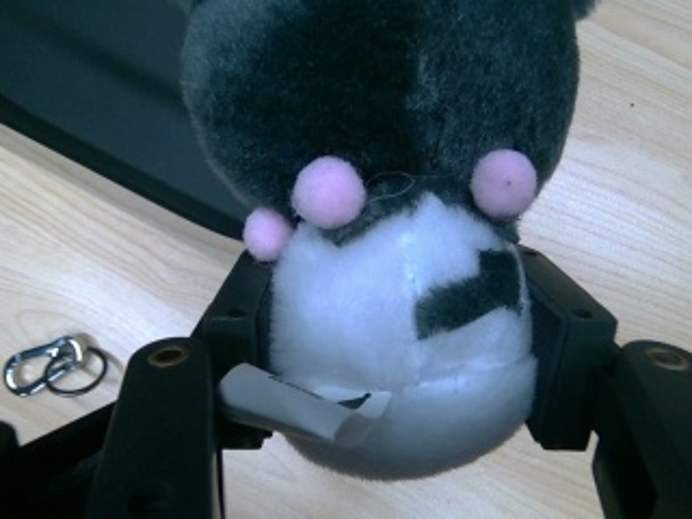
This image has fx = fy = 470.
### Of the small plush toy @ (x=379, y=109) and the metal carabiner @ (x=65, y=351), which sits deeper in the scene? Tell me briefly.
The metal carabiner is further.

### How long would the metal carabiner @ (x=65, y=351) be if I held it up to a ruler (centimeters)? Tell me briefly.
4.9 cm.

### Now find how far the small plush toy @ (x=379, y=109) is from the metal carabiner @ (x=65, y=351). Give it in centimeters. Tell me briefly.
I'd say 24.5 cm.

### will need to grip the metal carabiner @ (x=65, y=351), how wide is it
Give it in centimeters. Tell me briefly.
2.1 cm or so.

